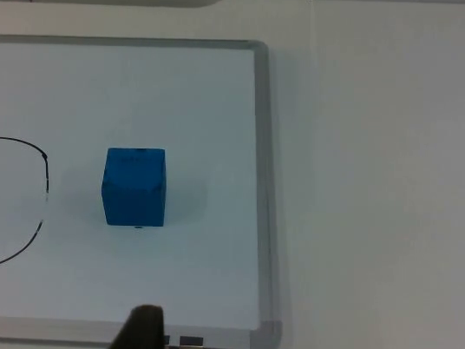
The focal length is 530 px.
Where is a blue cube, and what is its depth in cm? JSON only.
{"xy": [134, 181], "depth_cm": 42.9}
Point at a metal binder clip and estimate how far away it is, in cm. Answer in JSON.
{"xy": [190, 345], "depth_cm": 39.5}
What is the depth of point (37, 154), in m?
0.527
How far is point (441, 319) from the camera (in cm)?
40.8
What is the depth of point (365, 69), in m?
0.605
